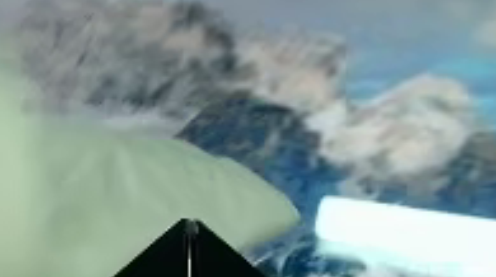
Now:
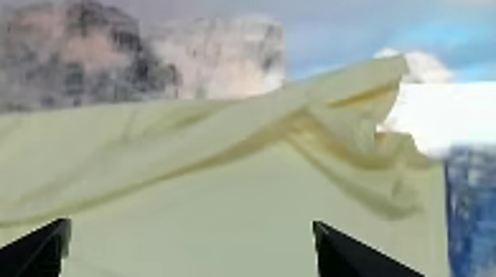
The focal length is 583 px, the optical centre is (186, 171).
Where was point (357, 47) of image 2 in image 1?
[405, 70]
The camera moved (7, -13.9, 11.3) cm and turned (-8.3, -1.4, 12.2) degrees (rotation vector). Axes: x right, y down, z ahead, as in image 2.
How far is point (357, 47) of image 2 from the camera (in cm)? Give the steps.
In image 1: (405, 70)
Lens distortion: small
Without the rotation = (405, 70) rotated by (8.3, 1.4, -12.2) degrees = (394, -69)
Shift in y = -69 − 47 = -116 px
Pixels from centre = -69 − 171 = -240 px
Depth = (focal length × move down − pixels from centre × move ahead) / shift = (583 × (-13.9) − (-240) × 11.3) / (-116) = (-8103.7 − (-2712)) / (-116) = -5391.7 / (-116) = 46.5 cm
